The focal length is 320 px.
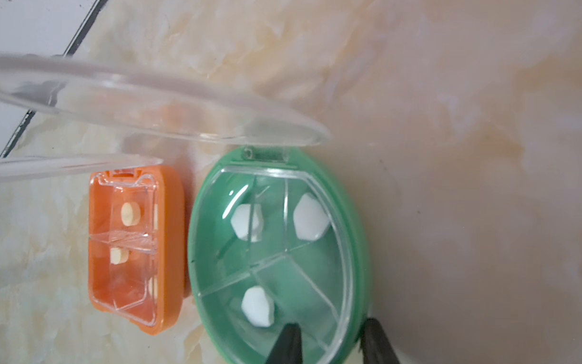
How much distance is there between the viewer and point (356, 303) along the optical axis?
0.304 ft

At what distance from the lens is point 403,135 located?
0.099 metres

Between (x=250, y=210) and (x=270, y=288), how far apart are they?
0.028m

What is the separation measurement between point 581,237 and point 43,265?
0.337 metres

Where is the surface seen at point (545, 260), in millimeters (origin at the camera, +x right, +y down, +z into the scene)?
(66, 19, 76)

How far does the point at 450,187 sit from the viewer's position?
0.090 metres

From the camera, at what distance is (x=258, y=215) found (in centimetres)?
12.3

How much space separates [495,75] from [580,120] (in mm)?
23

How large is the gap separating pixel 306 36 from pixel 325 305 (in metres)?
0.091

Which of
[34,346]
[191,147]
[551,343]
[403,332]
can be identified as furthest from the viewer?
[34,346]

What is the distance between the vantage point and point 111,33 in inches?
8.39

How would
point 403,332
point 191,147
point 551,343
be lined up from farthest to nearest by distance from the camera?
point 191,147 → point 403,332 → point 551,343

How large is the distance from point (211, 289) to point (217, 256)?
0.012 metres

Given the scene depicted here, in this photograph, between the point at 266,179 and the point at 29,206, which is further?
the point at 29,206

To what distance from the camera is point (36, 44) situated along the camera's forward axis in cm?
28.1

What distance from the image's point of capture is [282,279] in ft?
0.381

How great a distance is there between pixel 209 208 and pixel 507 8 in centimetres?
11.9

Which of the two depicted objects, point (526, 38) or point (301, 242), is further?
point (301, 242)

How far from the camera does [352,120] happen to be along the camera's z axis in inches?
4.33

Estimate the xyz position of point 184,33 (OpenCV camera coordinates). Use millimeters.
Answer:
(-53, -71, 167)

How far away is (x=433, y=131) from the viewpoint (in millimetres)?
93

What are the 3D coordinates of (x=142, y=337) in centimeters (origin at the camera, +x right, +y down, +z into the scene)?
(-8.0, 7.9, 19.5)
